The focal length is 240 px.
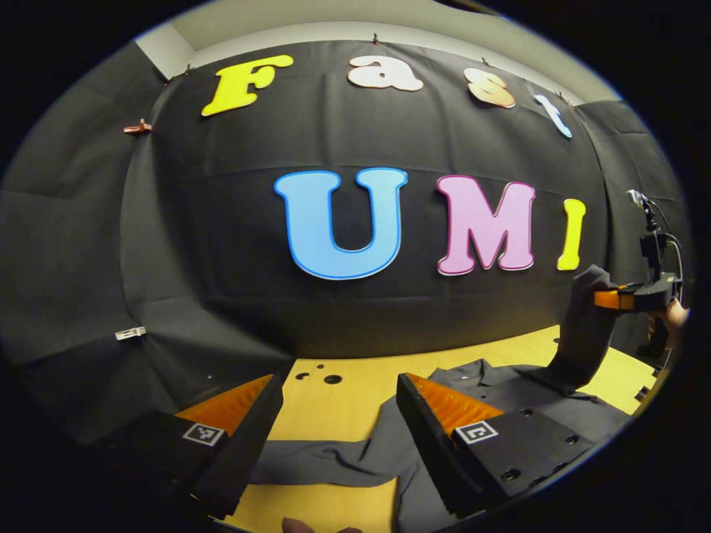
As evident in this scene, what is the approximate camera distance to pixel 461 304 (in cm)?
67.4

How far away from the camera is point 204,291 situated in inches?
23.56

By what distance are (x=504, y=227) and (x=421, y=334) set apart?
46.0 centimetres

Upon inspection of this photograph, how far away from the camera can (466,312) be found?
2.248 feet

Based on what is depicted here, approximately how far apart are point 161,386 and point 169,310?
0.269m

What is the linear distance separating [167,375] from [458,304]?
91.5cm

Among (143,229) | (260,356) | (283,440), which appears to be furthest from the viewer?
(260,356)

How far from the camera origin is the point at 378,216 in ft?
1.921

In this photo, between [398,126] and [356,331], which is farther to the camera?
[356,331]

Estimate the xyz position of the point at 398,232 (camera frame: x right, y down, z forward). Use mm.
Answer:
(113, -101, 599)

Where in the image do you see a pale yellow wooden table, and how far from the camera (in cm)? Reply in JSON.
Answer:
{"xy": [354, 403], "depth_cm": 49.9}

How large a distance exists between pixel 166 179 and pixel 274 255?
45.5cm

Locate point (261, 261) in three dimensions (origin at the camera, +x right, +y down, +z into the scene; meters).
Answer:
(-0.248, -0.016, 0.593)

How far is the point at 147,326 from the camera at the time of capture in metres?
0.450

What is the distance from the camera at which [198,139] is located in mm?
492

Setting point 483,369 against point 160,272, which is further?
point 483,369

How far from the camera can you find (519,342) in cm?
69.6

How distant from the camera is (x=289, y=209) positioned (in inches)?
22.05
